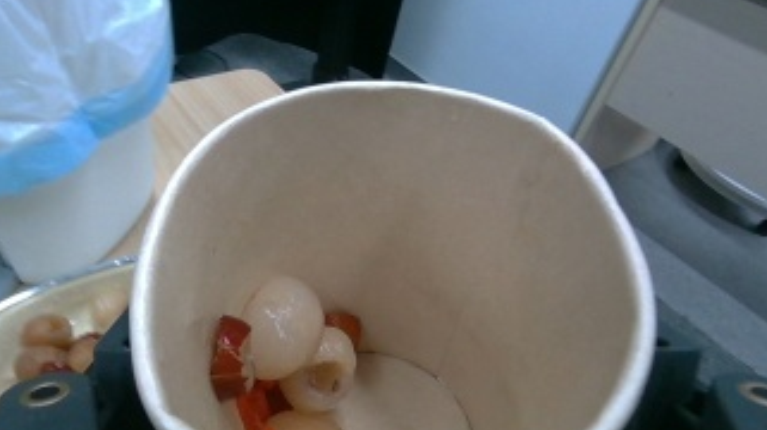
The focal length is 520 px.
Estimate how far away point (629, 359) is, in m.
0.065
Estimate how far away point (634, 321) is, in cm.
6.8
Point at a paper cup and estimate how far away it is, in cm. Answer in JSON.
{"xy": [395, 292], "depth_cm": 14.4}
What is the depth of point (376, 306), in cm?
15.1
